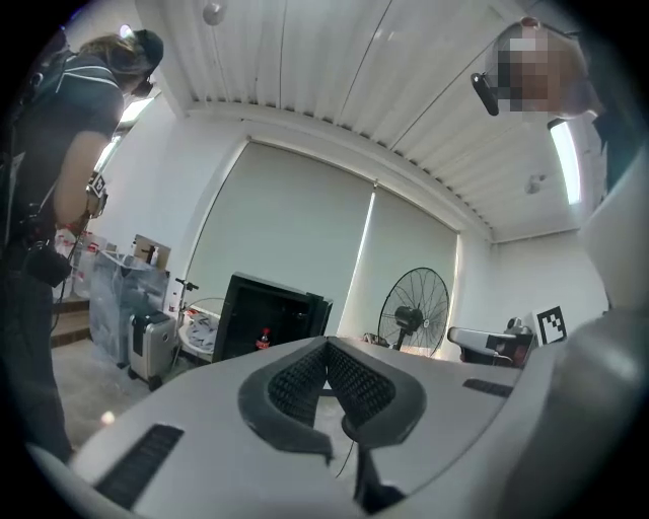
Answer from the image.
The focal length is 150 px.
I need to know which of the bottle at (x=265, y=340) and the spot at (x=231, y=183) is farther from the camera.
the spot at (x=231, y=183)
